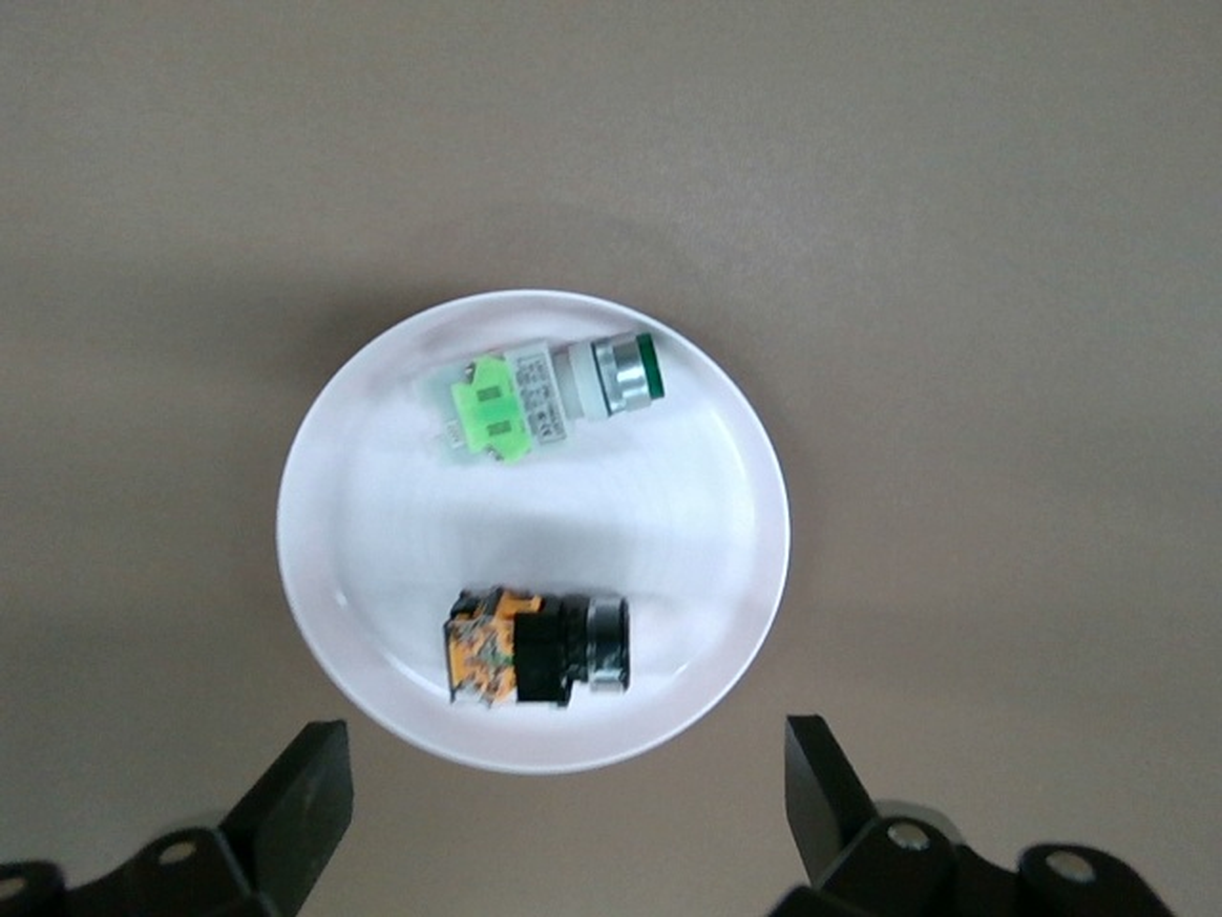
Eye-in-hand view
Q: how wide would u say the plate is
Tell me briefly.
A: The width across the plate works out to 18.3 cm.
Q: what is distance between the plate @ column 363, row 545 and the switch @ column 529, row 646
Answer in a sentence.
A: The vector from the plate to the switch has a length of 7.6 cm.
